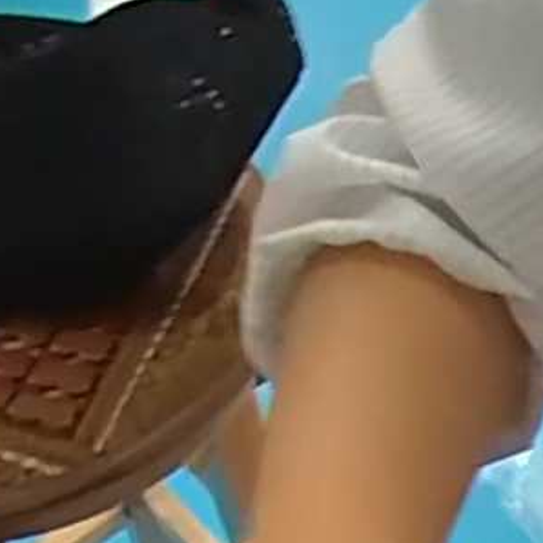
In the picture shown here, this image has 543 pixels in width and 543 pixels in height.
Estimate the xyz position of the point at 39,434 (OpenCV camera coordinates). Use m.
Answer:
(-0.097, 0.068, 0.472)

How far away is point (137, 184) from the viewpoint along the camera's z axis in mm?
511

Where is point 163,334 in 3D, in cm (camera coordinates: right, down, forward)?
(-4.8, 2.8, 50.3)

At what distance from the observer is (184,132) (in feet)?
1.722

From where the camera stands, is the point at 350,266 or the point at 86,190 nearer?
the point at 350,266

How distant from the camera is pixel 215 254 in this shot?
0.542 meters

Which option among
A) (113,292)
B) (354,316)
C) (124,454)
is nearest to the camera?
(354,316)

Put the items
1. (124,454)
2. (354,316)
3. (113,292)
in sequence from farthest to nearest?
(113,292)
(124,454)
(354,316)

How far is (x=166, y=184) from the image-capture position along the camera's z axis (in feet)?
1.688

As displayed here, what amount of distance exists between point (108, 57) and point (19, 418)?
157 mm

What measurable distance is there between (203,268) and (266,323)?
0.190m

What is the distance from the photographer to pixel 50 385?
493mm

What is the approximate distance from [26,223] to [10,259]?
0.019 meters

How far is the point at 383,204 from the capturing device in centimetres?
32.8

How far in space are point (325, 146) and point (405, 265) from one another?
0.149ft

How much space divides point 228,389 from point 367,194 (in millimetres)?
186

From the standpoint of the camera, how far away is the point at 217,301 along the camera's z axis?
518mm

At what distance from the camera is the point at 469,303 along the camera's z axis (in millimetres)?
312

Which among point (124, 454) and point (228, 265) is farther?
point (228, 265)

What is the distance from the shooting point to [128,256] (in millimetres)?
522

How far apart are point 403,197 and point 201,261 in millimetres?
227

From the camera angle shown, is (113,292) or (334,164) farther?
(113,292)

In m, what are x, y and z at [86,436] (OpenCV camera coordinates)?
(-0.077, 0.068, 0.472)
